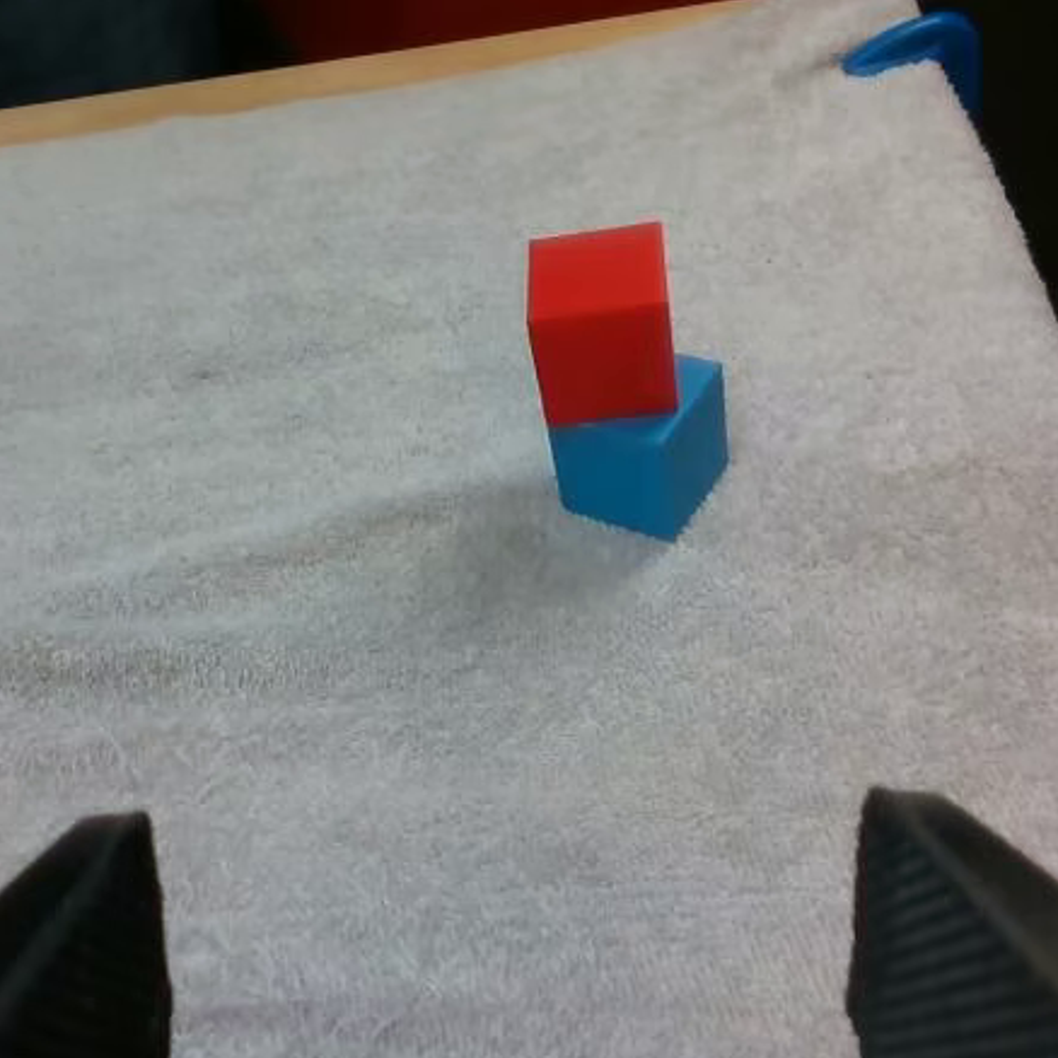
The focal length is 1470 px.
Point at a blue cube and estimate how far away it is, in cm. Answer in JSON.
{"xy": [631, 474], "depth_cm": 42.6}
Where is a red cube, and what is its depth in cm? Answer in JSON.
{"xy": [600, 312], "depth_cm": 39.5}
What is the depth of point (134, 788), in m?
0.41
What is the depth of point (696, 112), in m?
0.59
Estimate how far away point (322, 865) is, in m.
0.38
